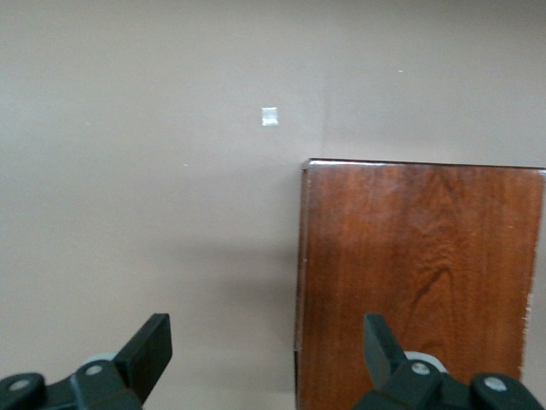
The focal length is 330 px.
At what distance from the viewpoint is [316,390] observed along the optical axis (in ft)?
1.27

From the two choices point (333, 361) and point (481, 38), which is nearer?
point (333, 361)

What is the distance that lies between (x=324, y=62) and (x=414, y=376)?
53.8 centimetres

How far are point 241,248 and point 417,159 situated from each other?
34.0 centimetres

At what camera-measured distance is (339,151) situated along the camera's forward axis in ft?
1.85

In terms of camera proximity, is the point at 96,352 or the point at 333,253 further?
the point at 96,352

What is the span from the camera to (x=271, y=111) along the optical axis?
0.56 m

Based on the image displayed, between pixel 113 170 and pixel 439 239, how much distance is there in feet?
1.72

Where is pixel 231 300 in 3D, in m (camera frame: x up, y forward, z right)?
(-0.165, 0.597, -0.080)

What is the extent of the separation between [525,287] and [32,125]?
773mm

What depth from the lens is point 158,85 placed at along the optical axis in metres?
0.56

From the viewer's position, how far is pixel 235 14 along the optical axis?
1.787 ft

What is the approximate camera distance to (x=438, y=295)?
1.223 feet

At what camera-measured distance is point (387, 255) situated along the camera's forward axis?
1.209ft

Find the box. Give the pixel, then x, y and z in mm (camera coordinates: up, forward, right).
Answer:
(418, 282), at (-83, 371, 161)

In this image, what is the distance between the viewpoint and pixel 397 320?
0.38 meters

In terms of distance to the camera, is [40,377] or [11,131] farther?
[11,131]

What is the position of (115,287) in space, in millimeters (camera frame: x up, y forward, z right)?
(-143, 600, -292)
